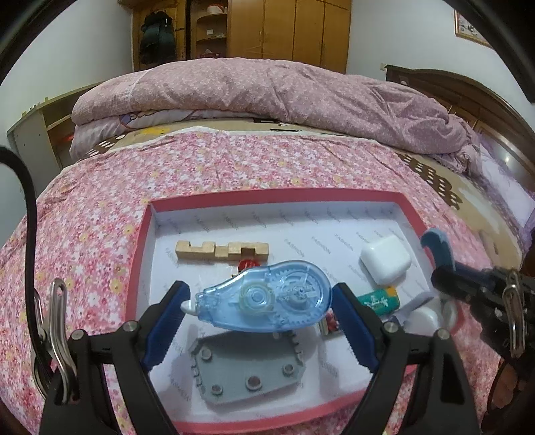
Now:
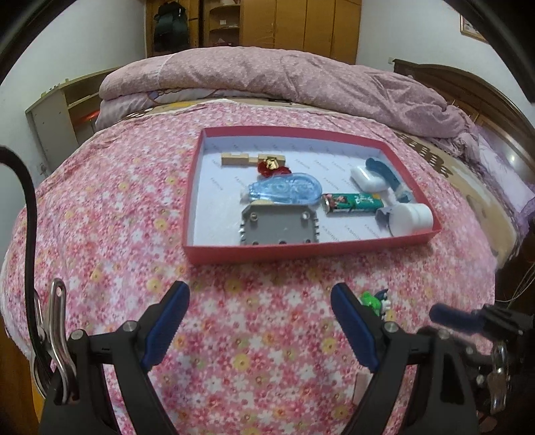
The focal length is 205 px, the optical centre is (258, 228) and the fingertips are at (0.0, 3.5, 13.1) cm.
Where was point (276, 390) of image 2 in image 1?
out of view
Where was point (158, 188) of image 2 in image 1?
[103, 298]
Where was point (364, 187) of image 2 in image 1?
[377, 278]
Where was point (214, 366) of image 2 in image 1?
out of view
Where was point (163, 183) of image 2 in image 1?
[107, 289]
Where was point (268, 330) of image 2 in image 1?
out of view
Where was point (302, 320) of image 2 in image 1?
out of view
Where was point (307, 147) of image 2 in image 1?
[301, 211]
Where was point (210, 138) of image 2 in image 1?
[163, 212]
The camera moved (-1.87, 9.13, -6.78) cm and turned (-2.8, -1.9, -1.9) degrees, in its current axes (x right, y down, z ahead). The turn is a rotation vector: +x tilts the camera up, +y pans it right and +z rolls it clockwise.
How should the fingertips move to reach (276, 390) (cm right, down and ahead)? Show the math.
Same point in image 1: out of view, so can't triangulate
Depth ~ 11.2 cm
Right of the camera ~ 1.3 cm
Down from the camera ~ 11.5 cm
From the fingertips = (right, down, depth) - fingertips = (1.3, 11.5, 11.2) - (0.0, 3.5, 13.1) = (1.3, 8.0, -1.9) cm
If I closed now, would that point be between the fingertips? no
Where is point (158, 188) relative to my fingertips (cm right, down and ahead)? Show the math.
Same point in image 1: (103, 298)
Lens distortion: too large to triangulate
Depth ~ 20.4 cm
Right of the camera ~ -11.0 cm
Down from the camera ~ -4.4 cm
From the fingertips = (right, down, depth) - fingertips = (-11.0, -4.4, 20.4) - (0.0, 3.5, 13.1) = (-11.0, -7.9, 7.3) cm
If I closed now, would that point be between the fingertips? no
